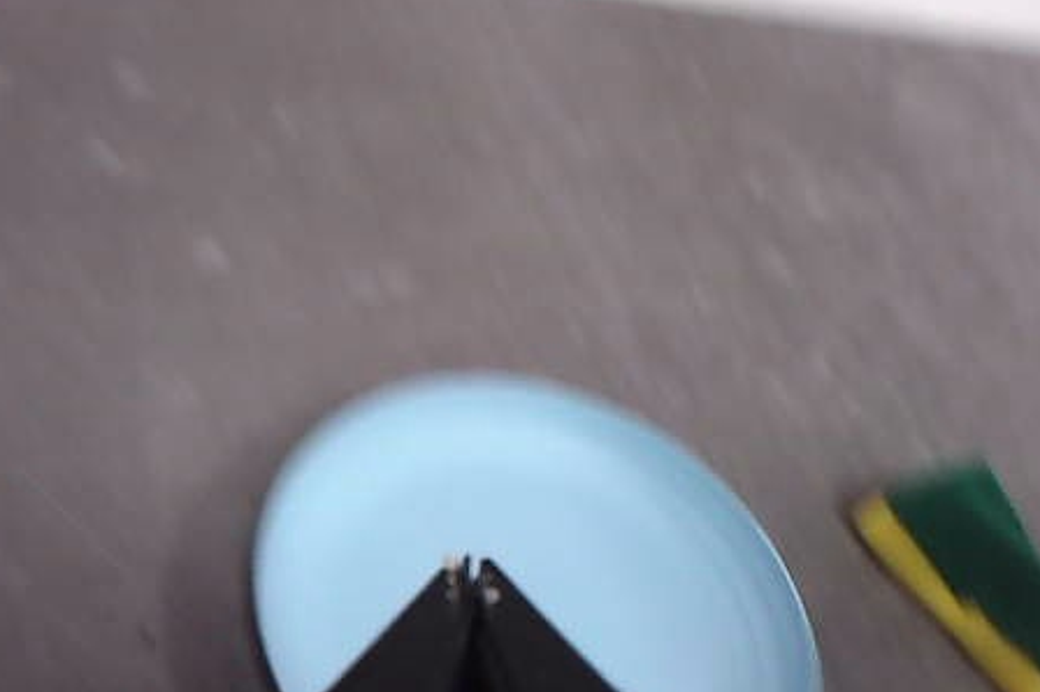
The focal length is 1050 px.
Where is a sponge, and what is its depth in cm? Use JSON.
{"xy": [1001, 590], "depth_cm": 43.3}
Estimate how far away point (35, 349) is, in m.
0.408
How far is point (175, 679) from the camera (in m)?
0.331
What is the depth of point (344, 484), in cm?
39.3
